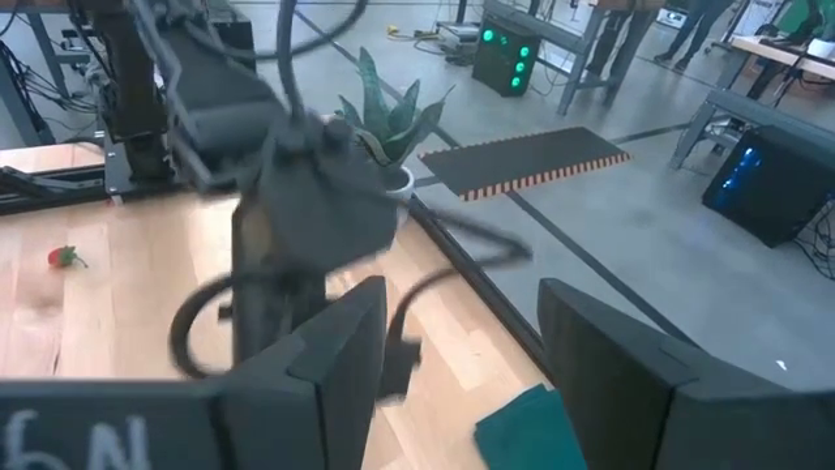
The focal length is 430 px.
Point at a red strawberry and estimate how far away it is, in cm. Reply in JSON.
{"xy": [61, 255], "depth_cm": 53.3}
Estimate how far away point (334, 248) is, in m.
0.195
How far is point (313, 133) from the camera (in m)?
0.205
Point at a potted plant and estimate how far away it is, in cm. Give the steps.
Location: (389, 128)
Edge pixels: (342, 106), (421, 141)
Size in the image = √((421 - 342)² + (141 - 106)²) = 86 px
Real size ≈ 11.8 cm
Depth = focal length · real size / size in the image = 430 · 11.8 / 86 = 59.0 cm
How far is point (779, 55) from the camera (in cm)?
229.0
